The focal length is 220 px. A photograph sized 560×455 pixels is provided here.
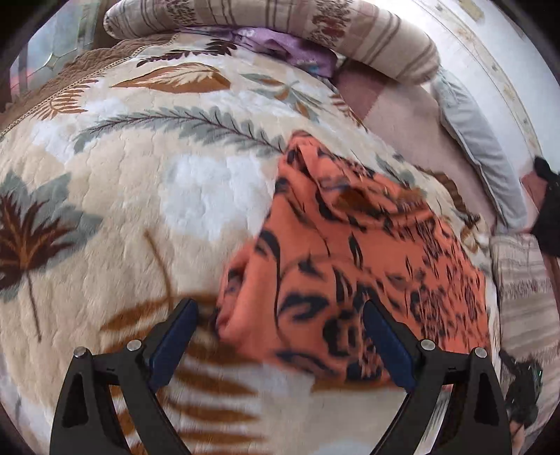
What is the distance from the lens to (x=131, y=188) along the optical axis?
0.407 feet

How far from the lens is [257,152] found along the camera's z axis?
0.200 m

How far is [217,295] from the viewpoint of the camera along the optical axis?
12.2cm

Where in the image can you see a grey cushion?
[480, 147]

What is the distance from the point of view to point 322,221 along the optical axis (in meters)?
0.166

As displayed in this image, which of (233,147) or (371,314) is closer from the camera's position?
(371,314)

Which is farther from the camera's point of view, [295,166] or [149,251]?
[295,166]

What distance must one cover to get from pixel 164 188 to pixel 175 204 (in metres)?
0.017

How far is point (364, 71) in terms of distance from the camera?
35.3 cm

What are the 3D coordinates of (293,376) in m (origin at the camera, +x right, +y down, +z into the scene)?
(0.009, 0.086, 0.117)

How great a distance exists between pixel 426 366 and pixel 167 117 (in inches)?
10.50

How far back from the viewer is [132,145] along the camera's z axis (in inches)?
5.49

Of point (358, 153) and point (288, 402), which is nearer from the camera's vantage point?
point (288, 402)

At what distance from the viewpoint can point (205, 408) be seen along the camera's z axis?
8.4cm

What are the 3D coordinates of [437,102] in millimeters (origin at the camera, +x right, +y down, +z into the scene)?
(400, -352, 345)

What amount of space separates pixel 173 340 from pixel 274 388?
0.229 ft

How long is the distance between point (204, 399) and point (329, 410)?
3.36 inches

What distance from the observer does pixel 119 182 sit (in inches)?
4.77
